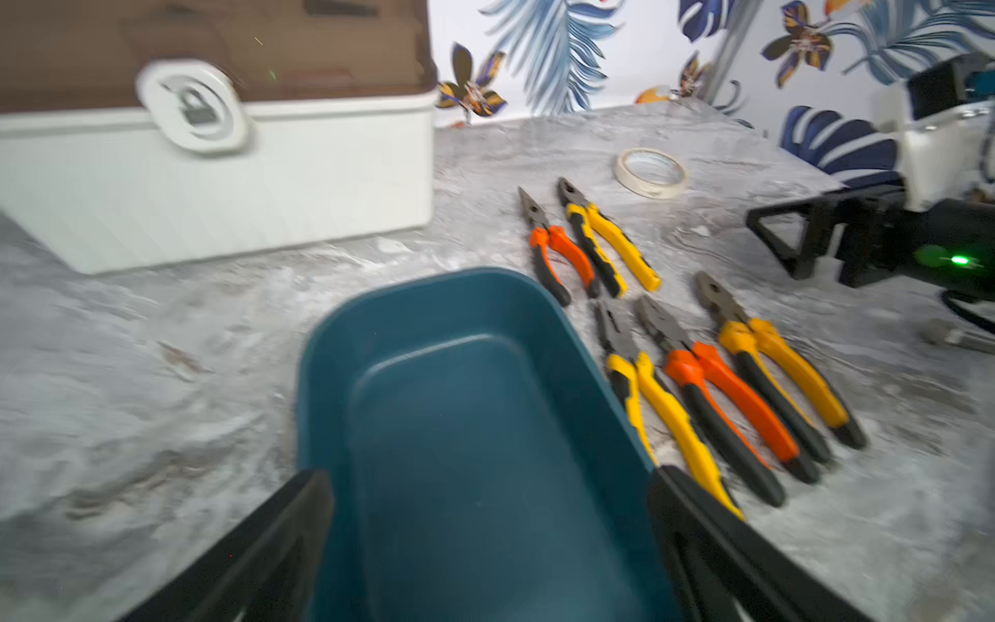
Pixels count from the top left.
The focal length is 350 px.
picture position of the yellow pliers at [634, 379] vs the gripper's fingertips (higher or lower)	higher
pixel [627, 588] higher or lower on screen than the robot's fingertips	lower
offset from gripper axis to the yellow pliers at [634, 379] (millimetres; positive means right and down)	[109, 85]
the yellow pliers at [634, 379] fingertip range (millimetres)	200
